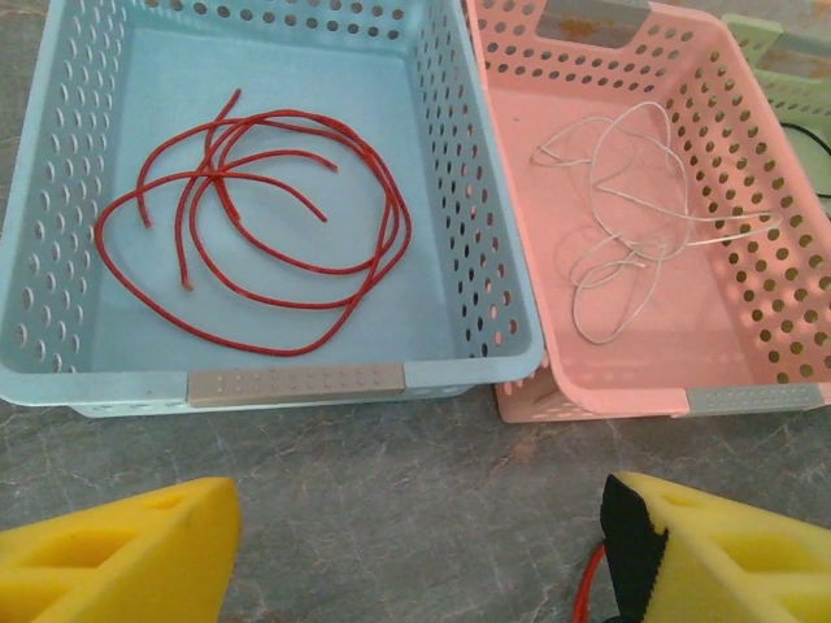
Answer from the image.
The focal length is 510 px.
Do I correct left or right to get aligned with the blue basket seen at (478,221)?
right
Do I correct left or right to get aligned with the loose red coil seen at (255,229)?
left
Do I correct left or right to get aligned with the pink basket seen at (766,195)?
right
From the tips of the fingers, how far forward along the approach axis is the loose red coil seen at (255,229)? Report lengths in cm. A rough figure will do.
22
